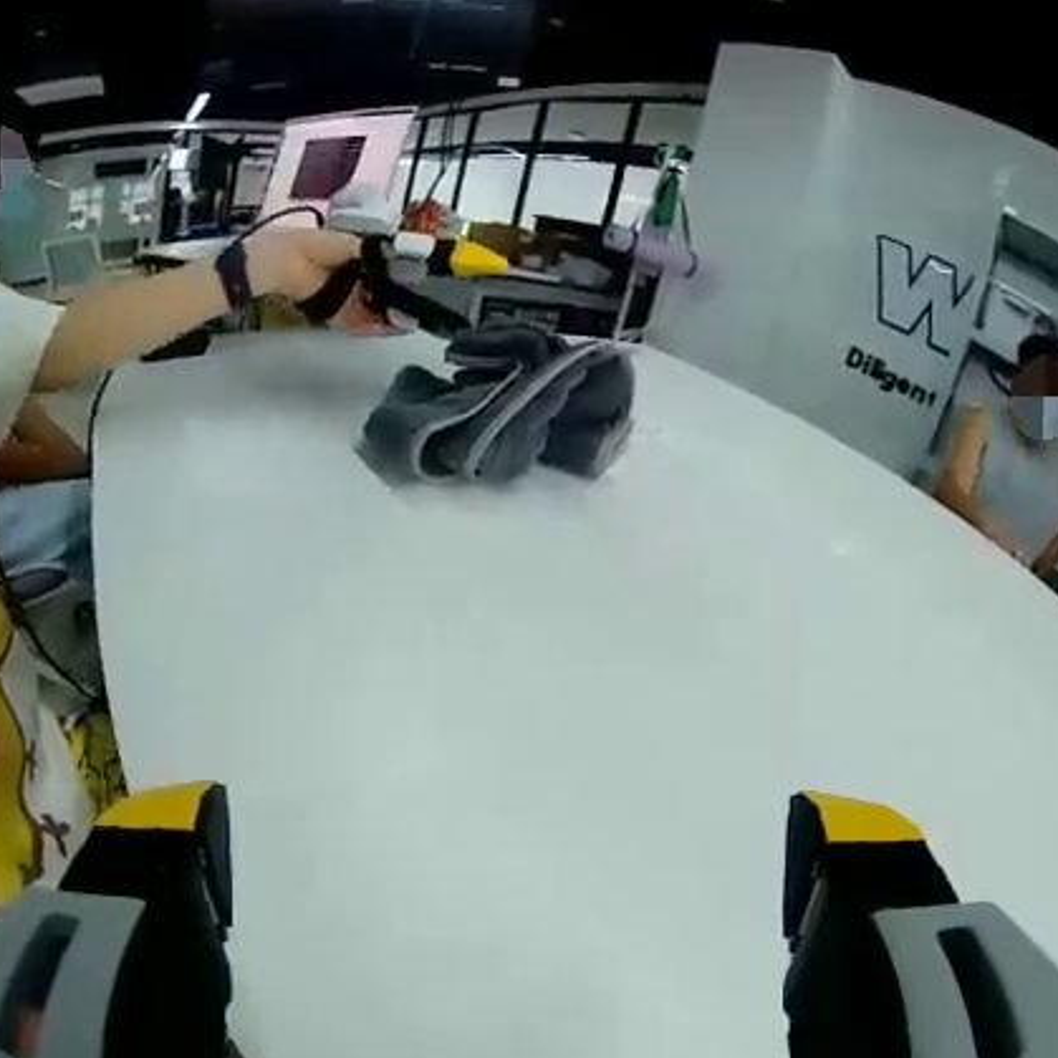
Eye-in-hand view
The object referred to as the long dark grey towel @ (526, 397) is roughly 22.8 cm long.
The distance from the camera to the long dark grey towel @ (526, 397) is 40.8 cm.
